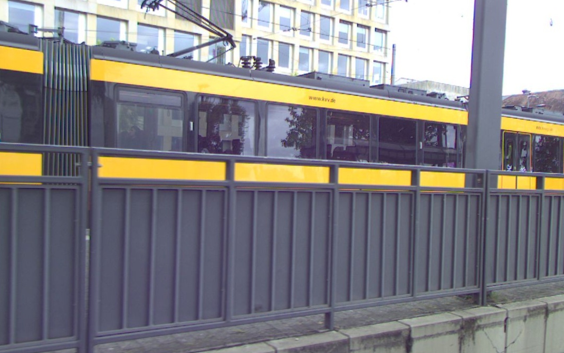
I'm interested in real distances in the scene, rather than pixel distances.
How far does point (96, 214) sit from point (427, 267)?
227 centimetres

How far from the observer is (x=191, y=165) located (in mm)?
10985

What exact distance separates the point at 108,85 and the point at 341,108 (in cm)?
594

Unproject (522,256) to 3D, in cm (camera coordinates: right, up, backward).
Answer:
(190, -61, -422)

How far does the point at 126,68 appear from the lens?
10.2m

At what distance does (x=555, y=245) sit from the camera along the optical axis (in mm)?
4503

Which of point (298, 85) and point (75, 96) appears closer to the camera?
point (75, 96)

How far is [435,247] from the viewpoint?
142 inches

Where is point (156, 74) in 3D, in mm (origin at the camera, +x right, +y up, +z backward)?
(-2564, 1998, -10557)

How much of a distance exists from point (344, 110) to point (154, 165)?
531cm

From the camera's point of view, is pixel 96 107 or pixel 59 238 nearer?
pixel 59 238

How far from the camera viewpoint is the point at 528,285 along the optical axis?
4458 mm

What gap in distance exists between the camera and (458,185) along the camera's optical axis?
3.73 m

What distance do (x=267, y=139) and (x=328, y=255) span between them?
953 centimetres

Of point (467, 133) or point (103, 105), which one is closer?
point (467, 133)

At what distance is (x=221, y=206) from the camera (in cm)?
263

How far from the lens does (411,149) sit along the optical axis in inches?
583

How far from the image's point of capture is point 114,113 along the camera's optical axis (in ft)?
33.1

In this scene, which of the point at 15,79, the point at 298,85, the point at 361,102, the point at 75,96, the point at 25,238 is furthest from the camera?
the point at 361,102

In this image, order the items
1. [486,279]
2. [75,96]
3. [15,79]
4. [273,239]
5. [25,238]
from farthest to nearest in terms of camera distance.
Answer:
[75,96], [15,79], [486,279], [273,239], [25,238]

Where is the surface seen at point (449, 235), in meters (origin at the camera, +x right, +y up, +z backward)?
(1.17, -0.40, -3.71)

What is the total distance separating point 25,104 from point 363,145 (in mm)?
8238

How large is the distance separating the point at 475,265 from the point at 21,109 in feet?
26.8
